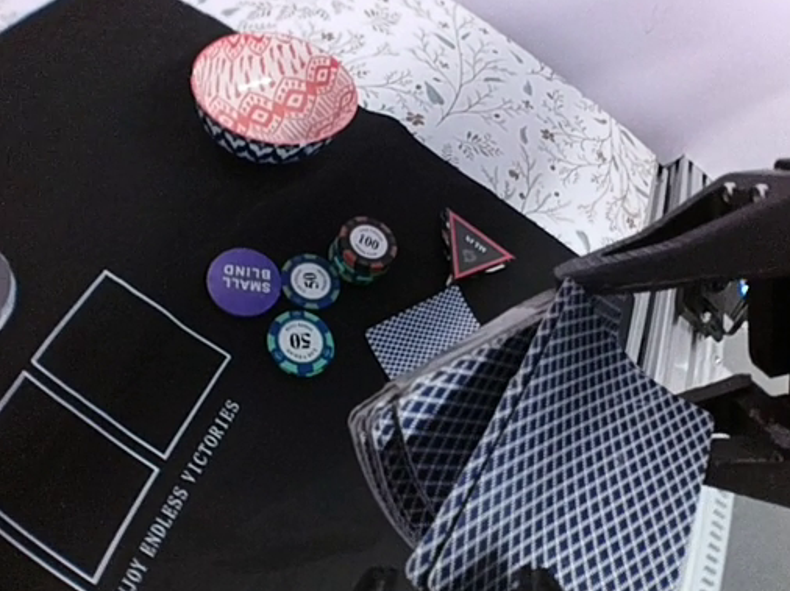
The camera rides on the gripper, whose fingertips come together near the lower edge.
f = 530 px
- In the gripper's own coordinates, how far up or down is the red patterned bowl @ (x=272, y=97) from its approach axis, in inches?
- Up by 3.3 in.
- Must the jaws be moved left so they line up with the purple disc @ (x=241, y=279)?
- Yes.
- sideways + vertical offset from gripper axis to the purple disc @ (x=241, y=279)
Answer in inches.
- Left by 5.2 in; down by 0.8 in.
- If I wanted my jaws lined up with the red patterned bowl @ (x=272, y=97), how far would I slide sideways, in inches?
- Left by 5.6 in.
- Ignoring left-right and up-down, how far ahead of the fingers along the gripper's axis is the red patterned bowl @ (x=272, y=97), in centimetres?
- 34.0 cm.
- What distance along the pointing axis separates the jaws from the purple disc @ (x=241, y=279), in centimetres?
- 22.3 cm.
